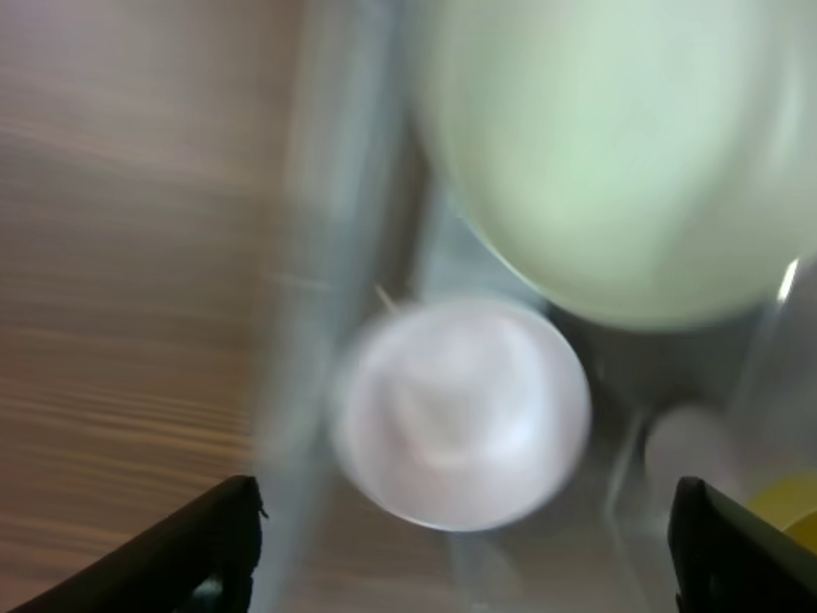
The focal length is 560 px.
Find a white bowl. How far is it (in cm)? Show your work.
Location: (462, 394)
Opposite edges: (337, 404), (588, 425)
Apparent size = √((588 - 337)² + (425 - 404)²) = 252 px
True size ≈ 14.6 cm
Depth = focal length · true size / apparent size = 560 · 14.6 / 252 = 32.4 cm
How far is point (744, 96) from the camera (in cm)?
29.7
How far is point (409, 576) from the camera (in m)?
0.343
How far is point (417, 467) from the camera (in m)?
0.320
